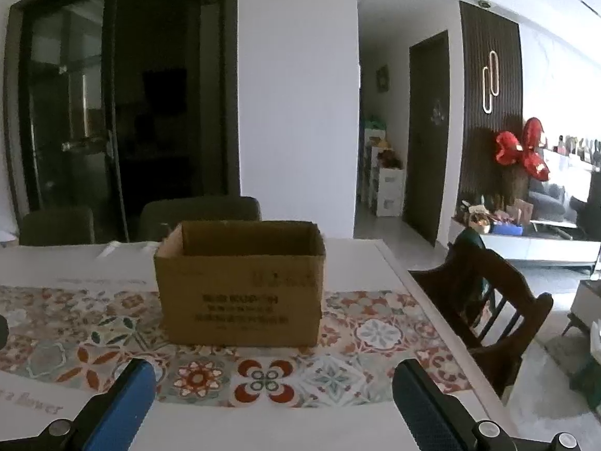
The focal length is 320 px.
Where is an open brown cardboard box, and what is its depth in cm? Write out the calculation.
Location: (241, 293)
Edges: (156, 280), (323, 285)
Span in the image = √((323 - 156)² + (285 - 280)²) = 167 px
Real span ≈ 22.8 cm
Depth = focal length × real span / span in the image = 320 × 22.8 / 167 = 43.7 cm
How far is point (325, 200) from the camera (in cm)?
161.4
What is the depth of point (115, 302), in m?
0.59
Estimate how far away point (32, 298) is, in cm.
58.9
